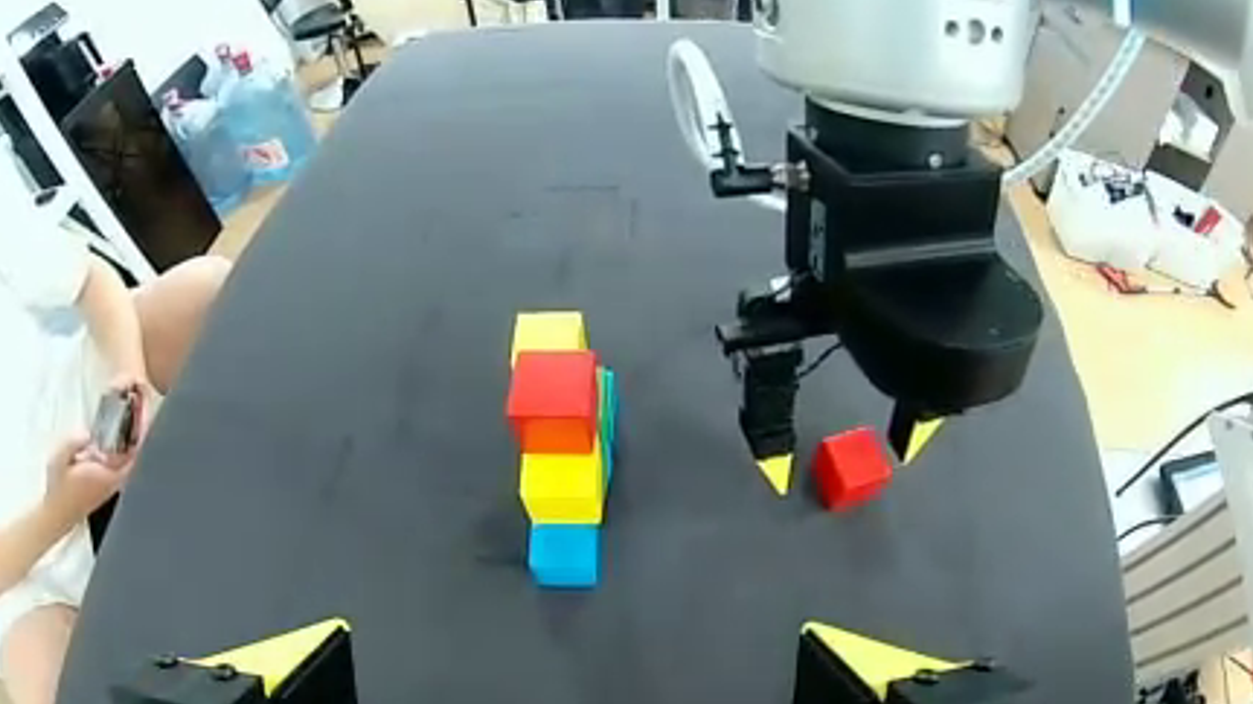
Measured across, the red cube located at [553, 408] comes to 3 cm.
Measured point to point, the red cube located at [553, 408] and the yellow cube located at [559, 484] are 3 cm apart.
